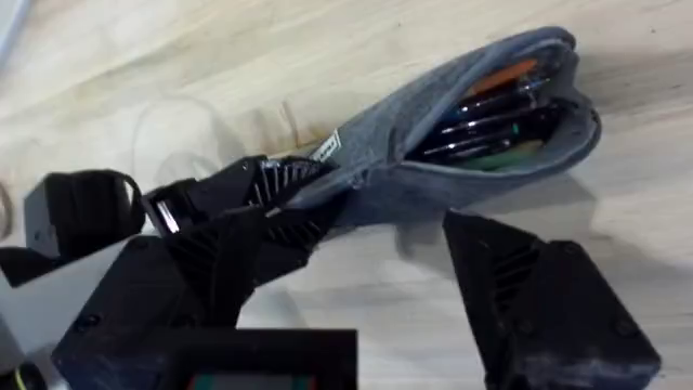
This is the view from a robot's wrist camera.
Find out if pixel (515, 75) is farther than 60 cm from the camera
Reply YES or NO. -> NO
Depth of pixel (332, 29) from the viewer? -> 34.1 cm
Can you tell how far pixel (187, 22) is from the camera? -> 39.5 cm
What's the distance from my viewpoint to pixel (112, 140)? -> 46.2 cm
pixel (101, 39) or pixel (531, 61) nearer to camera -> pixel (531, 61)
how about pixel (288, 105), is it farther than 30 cm from the camera
Reply YES or NO. -> YES
